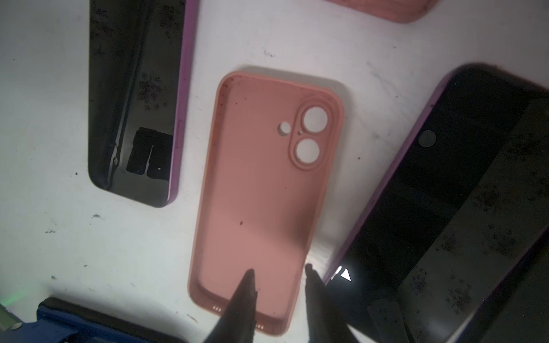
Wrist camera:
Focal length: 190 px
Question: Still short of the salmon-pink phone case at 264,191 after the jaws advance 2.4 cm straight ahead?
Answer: yep

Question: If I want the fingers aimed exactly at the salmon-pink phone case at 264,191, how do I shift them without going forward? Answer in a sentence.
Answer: For a straight-on approach to the salmon-pink phone case at 264,191, shift the end effector 0.8 cm to the left and 1.9 cm up.

